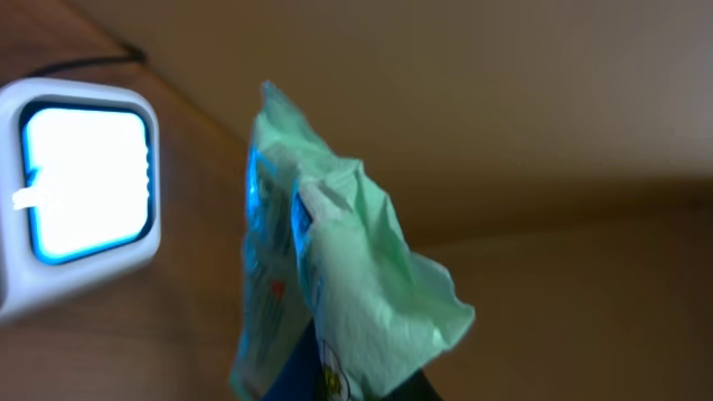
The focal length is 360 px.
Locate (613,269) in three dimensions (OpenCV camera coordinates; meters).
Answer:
(0.452, 0.121, 0.635)

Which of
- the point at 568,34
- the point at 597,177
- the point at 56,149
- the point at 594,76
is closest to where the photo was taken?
the point at 56,149

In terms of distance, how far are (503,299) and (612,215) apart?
24.3cm

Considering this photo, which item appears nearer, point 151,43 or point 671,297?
point 151,43

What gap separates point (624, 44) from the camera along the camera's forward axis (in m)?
0.307

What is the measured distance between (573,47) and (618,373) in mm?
560

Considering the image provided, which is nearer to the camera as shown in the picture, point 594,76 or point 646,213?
point 594,76

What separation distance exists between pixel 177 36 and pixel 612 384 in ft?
2.553

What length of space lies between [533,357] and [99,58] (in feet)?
2.487

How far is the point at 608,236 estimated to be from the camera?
650 mm

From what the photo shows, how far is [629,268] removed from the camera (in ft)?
2.051

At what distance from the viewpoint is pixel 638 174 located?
50.6 centimetres

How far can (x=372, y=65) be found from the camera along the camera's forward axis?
1.084 ft

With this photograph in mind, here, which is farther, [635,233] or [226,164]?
[635,233]

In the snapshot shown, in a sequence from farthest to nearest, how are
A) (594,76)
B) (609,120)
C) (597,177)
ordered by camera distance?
(597,177) > (609,120) > (594,76)

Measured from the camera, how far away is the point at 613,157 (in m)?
0.468

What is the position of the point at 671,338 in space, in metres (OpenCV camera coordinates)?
(0.500, 0.220, 0.577)

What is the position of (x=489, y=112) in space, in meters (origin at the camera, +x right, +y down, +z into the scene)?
(0.143, -0.095, 0.391)

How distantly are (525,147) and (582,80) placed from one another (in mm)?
116

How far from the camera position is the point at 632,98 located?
1.200ft

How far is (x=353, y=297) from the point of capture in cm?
7.2

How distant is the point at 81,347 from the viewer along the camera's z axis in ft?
0.805

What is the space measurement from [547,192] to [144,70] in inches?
21.73
